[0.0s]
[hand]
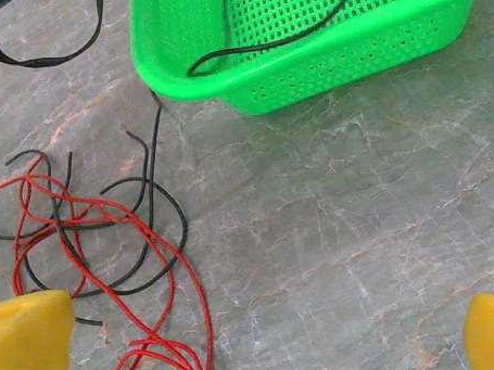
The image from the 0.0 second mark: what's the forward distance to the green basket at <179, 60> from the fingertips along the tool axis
25.2 cm
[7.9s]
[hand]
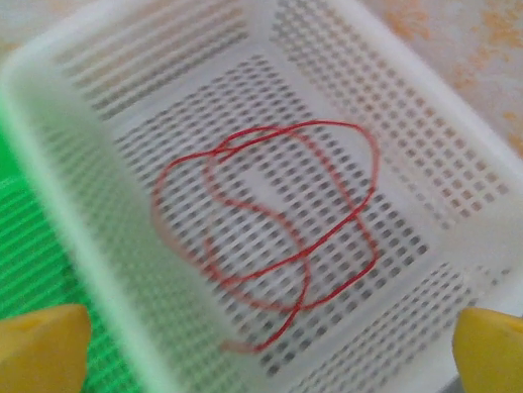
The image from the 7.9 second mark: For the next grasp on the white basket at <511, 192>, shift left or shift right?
Right
